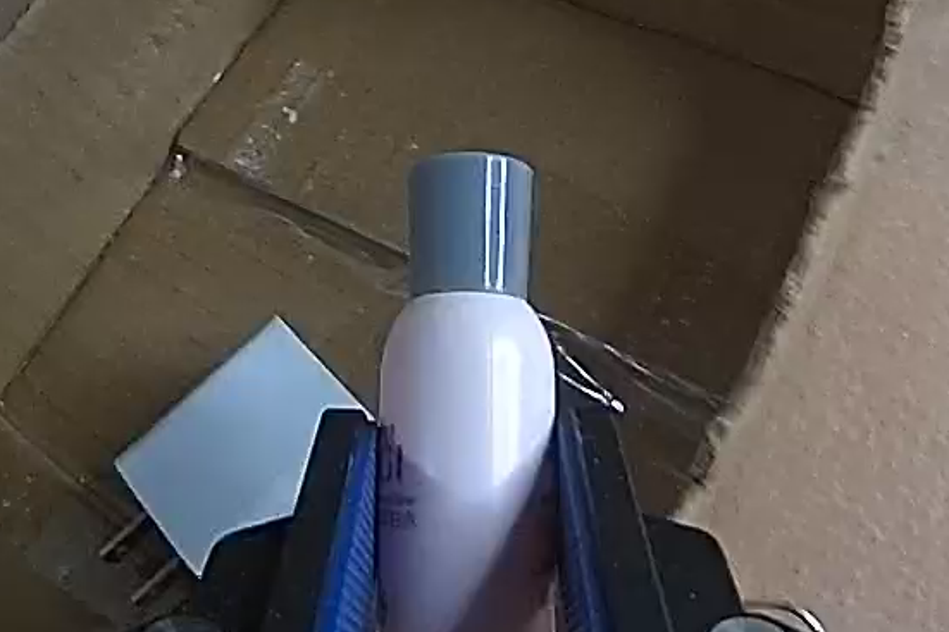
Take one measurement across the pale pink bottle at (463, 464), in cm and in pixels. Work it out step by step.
Physical size: about 1.7 cm
Endpoints: (384, 464), (548, 464)
Size in the image = 548 - 384 = 164 px
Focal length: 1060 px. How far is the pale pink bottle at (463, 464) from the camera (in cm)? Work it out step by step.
Distance from the camera = focal length * physical size / size in the image = 1060 * 1.7 / 164 = 11.0 cm
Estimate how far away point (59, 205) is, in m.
0.240
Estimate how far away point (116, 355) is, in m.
0.237
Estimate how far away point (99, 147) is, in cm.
24.4
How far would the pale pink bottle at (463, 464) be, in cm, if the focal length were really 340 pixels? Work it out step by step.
Distance from the camera = focal length * physical size / size in the image = 340 * 1.7 / 164 = 3.5 cm
